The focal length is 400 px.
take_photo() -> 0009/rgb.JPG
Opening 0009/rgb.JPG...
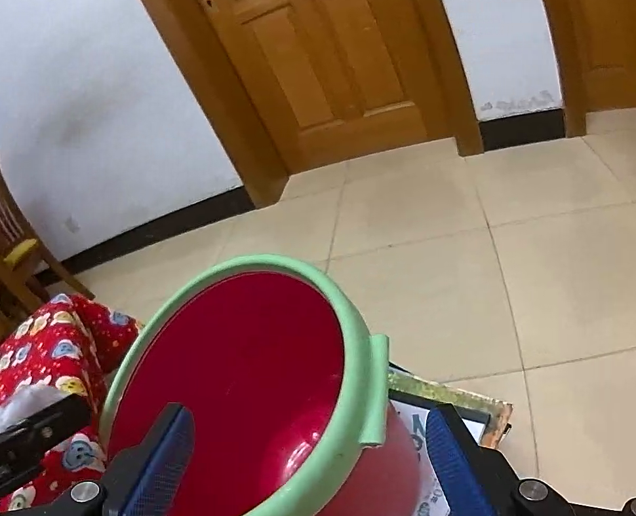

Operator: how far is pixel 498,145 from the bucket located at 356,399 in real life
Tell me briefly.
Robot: About 144.7 centimeters apart.
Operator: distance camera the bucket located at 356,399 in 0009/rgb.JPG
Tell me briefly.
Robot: Close to 21.4 centimeters.
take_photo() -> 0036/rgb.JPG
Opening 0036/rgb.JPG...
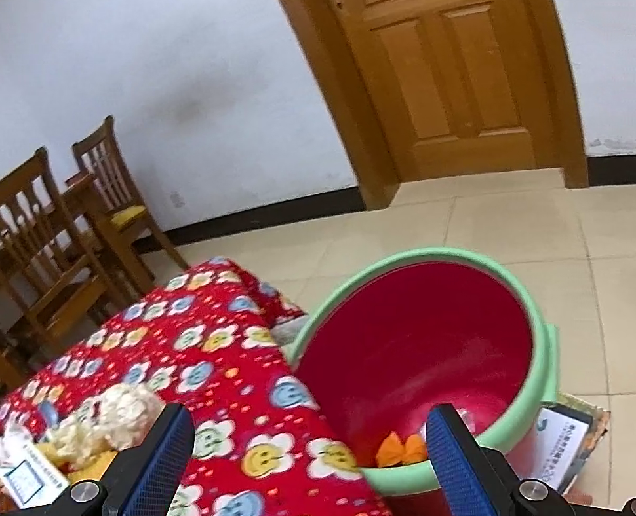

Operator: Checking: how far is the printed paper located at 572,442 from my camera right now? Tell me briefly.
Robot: Estimated at 39.0 centimeters.
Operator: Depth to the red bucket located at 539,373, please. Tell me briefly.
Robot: Depth: 24.9 centimeters.
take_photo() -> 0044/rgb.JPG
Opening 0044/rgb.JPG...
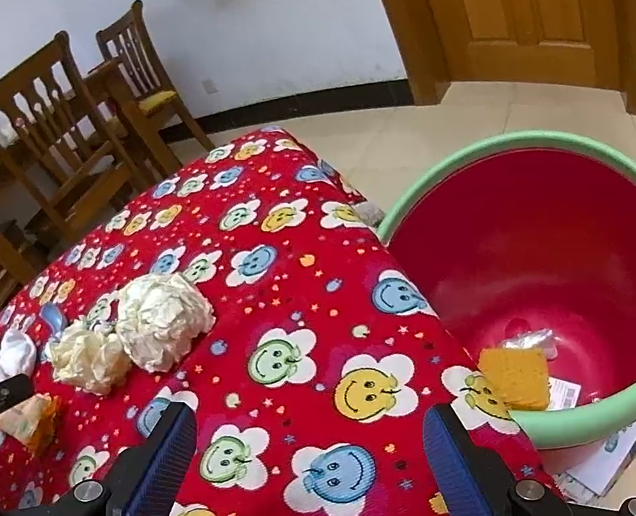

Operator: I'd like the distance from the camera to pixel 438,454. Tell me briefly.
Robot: Roughly 9.4 centimeters.
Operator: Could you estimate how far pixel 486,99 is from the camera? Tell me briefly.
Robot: Maybe 146.2 centimeters.
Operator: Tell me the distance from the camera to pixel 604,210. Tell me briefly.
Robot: About 27.3 centimeters.
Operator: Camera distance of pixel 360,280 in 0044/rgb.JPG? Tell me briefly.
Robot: Around 22.1 centimeters.
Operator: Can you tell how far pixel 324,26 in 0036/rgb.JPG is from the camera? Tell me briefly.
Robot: Approximately 148.4 centimeters.
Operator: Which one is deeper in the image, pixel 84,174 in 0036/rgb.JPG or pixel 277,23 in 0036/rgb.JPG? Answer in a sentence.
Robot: Pixel 84,174 in 0036/rgb.JPG sits farther back.
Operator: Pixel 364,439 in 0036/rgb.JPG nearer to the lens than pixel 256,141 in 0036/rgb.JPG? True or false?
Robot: True
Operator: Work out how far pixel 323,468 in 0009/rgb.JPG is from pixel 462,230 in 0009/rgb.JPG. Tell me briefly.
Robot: Straight line: 104.4 centimeters.
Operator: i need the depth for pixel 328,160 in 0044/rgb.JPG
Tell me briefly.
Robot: 154.0 centimeters.
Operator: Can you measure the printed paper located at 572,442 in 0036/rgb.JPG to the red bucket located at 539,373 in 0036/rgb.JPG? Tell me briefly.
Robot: About 25.4 centimeters, straight-line.
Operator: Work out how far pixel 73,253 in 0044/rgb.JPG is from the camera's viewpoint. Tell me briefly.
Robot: Estimated at 44.6 centimeters.
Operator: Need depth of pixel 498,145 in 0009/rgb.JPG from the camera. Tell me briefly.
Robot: About 139.3 centimeters.
